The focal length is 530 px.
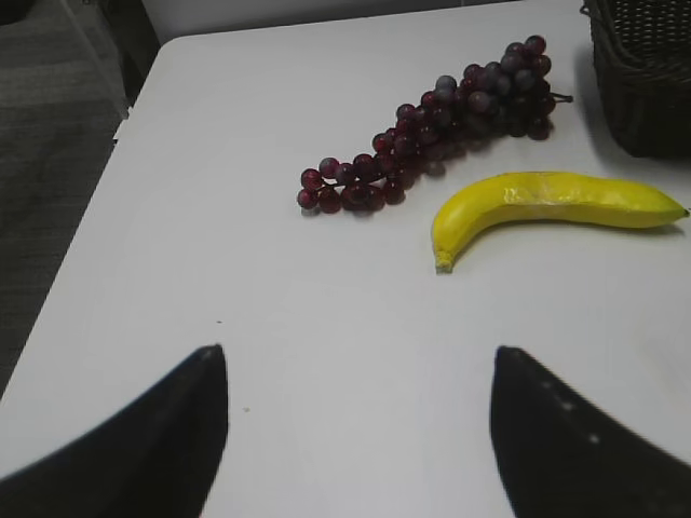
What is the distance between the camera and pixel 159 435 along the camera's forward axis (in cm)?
8.2

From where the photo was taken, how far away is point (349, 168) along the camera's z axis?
0.439m

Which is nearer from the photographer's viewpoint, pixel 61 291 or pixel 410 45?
pixel 61 291

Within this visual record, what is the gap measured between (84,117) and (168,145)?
1.424 metres

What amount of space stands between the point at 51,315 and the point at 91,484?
410 millimetres

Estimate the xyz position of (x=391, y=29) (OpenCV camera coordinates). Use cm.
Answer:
(5.1, -25.9, 64.3)

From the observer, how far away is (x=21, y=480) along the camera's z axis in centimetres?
6.8

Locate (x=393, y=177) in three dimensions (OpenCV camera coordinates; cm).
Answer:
(3.9, -5.7, 45.5)

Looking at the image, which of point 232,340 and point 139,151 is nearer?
point 232,340

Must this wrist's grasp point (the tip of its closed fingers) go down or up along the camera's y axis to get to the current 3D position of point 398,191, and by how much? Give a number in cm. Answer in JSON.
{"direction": "up", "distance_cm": 7.7}

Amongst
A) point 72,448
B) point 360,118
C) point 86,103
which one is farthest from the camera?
point 86,103

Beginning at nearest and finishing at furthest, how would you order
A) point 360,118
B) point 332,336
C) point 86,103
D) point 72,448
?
point 72,448
point 332,336
point 360,118
point 86,103

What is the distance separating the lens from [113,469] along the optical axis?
2.80 inches

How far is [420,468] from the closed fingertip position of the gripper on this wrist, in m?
0.224

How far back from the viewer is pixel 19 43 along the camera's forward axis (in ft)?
6.994

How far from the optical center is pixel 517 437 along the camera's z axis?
0.102 meters

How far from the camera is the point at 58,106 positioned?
5.941 ft

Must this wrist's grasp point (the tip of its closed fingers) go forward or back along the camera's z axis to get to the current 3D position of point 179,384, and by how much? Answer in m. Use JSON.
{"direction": "back", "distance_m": 0.023}

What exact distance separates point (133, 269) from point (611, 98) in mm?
416

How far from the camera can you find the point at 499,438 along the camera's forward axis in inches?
4.43

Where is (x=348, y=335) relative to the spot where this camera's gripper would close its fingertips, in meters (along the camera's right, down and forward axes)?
(-0.003, 0.033, 0.259)

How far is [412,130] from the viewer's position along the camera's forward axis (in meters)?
0.453

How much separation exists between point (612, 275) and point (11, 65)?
231.2 centimetres

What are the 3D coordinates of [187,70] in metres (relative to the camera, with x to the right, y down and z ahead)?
(-0.192, -0.207, 0.636)

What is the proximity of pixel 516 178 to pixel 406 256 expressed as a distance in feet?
0.342

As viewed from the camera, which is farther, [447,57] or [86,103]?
[86,103]

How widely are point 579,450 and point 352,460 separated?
0.267 m
